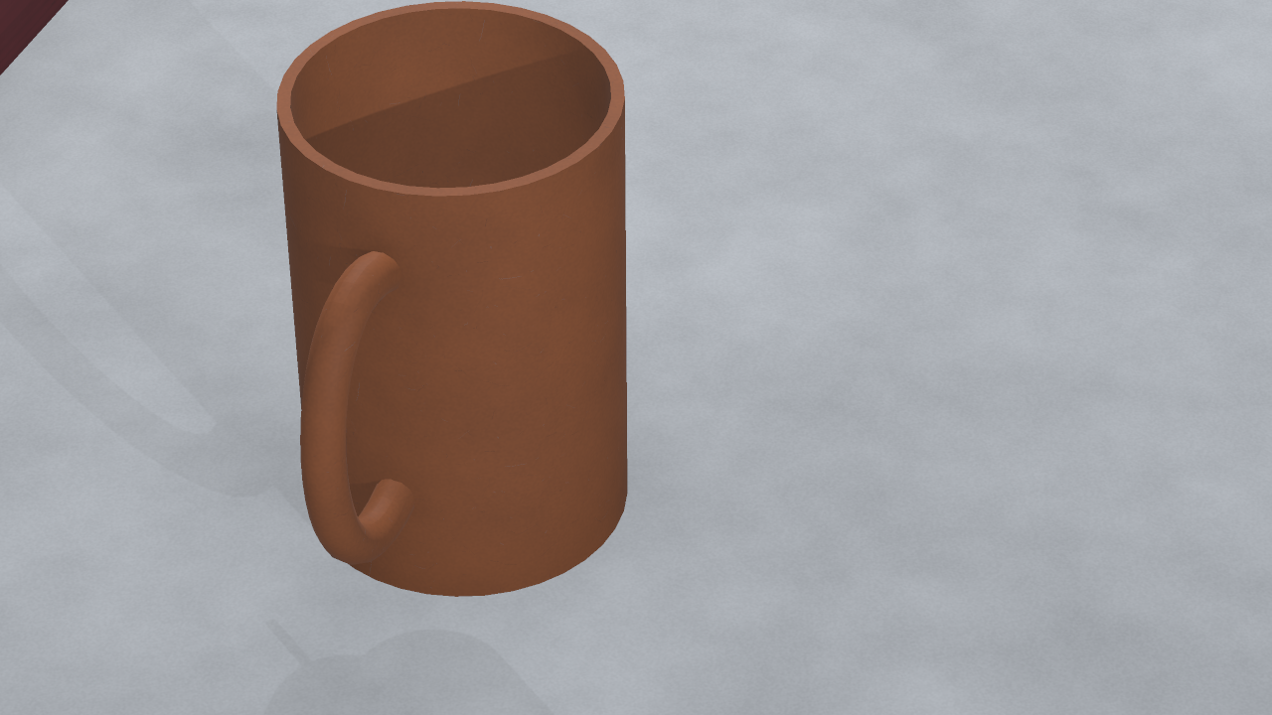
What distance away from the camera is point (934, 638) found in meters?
0.790

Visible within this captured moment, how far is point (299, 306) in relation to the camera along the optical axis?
77.8 cm

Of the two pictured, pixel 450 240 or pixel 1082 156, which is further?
pixel 1082 156

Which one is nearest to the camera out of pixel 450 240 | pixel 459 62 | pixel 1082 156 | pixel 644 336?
pixel 450 240

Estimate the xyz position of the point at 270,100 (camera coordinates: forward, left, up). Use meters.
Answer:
(0.963, 0.102, 0.072)

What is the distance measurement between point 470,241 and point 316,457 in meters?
0.057

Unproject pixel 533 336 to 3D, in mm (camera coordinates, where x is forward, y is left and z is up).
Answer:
(759, 23, 5)

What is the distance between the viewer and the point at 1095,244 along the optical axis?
908 mm

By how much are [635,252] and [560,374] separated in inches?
5.52

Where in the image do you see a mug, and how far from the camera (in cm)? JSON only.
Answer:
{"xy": [458, 293], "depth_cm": 74.6}

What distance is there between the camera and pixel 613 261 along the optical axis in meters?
0.771

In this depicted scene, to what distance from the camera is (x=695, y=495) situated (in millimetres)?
829

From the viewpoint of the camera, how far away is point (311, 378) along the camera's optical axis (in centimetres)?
72.8

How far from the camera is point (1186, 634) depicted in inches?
31.11

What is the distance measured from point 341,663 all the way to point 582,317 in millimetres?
98

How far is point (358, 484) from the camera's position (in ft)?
2.592

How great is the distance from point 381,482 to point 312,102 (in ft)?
0.287

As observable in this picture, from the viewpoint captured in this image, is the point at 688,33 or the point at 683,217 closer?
the point at 683,217
